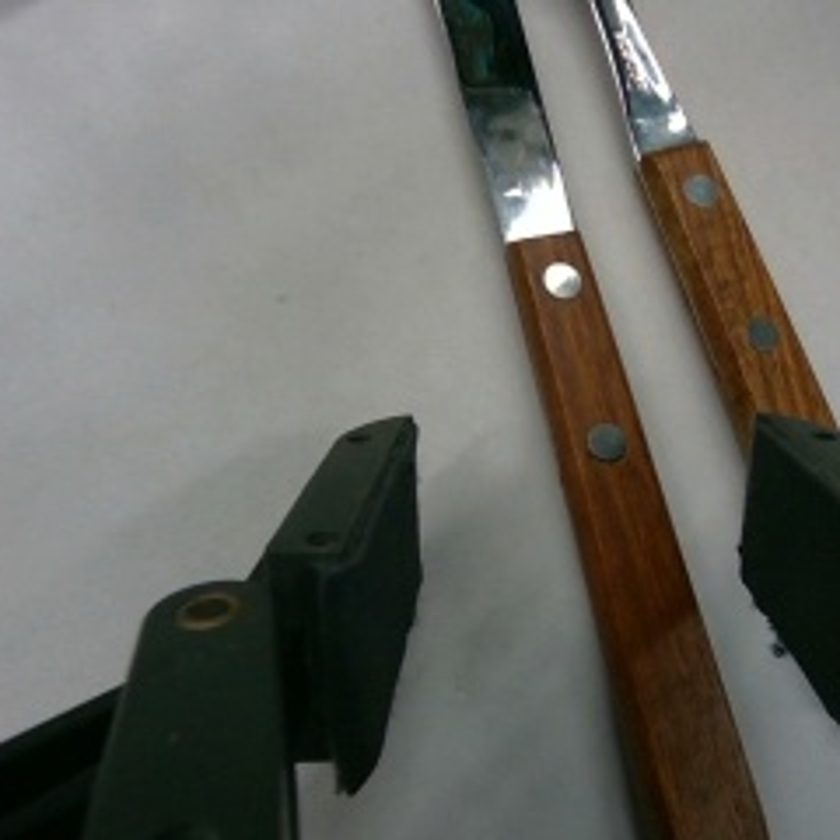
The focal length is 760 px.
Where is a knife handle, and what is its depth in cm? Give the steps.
Pixel: (677, 729)
Edge pixels: (581, 559), (671, 531)
Apparent size = √((671 - 581)² + (559 - 531)²) = 94 px
Real size ≈ 1.4 cm
Distance from the camera = focal length × real size / apparent size = 760 × 1.4 / 94 = 11.3 cm
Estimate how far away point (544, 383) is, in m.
0.12
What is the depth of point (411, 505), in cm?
9.3
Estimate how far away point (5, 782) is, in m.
0.06
